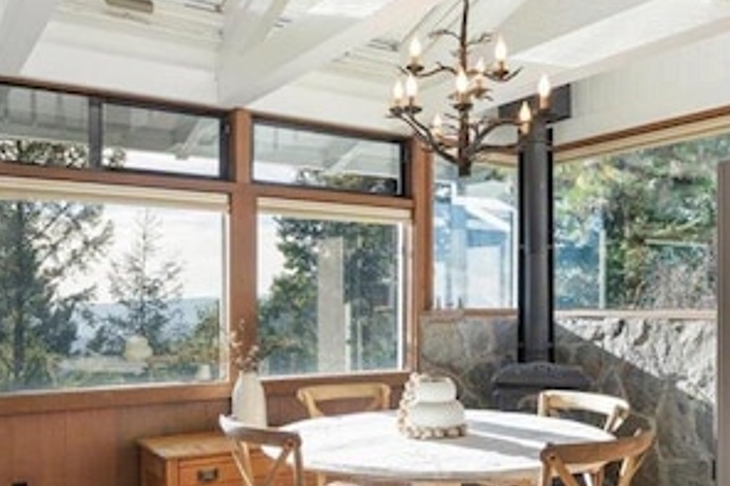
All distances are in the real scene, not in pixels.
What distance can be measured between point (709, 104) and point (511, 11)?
1.43m

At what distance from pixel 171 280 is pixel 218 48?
1379mm

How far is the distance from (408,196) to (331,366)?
1.32 m

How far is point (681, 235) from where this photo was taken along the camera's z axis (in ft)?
16.0

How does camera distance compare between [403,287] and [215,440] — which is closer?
[215,440]

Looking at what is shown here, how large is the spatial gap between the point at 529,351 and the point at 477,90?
9.40ft

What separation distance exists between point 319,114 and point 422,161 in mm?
853

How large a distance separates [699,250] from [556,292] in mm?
1132

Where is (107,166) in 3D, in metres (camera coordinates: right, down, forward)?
(-1.44, -0.42, 4.18)

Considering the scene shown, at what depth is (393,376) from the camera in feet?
16.5

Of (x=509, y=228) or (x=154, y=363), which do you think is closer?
(x=154, y=363)

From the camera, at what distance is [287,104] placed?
4743 millimetres

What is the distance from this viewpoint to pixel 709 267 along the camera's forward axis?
4.70 meters

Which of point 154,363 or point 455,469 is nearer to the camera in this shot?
point 455,469

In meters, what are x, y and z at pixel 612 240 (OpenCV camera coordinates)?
(1.76, 0.00, 5.27)

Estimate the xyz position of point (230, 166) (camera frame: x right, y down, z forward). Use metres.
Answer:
(-0.82, -0.45, 4.56)

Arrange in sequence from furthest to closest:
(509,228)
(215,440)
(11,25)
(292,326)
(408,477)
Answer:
(509,228), (292,326), (215,440), (11,25), (408,477)

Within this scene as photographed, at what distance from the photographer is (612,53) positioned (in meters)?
3.75

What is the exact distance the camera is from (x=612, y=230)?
5.28 metres

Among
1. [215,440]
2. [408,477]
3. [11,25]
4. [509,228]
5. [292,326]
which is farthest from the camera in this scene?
[509,228]

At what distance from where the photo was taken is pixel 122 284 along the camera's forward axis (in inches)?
167

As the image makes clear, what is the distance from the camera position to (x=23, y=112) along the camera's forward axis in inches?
157

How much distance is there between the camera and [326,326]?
490 centimetres
